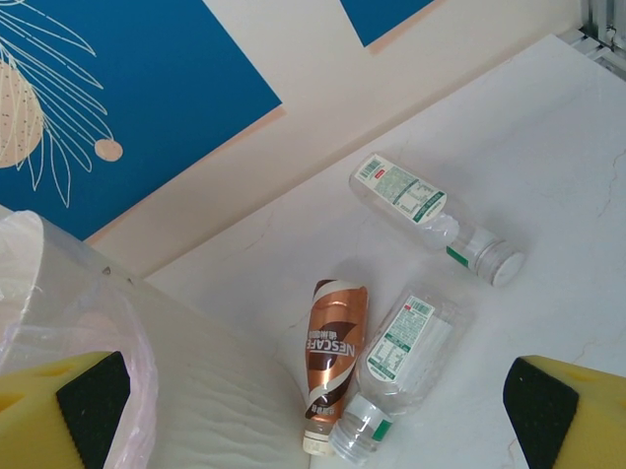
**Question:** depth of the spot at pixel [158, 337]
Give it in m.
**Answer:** Approx. 0.245 m.

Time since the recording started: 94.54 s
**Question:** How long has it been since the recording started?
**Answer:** 94.54 s

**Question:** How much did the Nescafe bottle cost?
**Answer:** I can't tell from the photo what it cost.

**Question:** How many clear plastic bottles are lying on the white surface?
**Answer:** There are two clear plastic bottles.

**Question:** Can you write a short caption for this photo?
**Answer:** Bottles lie on a pale surface beside a white bin with a plastic liner, near a wall with blue artwork.

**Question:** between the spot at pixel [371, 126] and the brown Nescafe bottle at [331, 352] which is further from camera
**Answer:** The spot at pixel [371, 126].

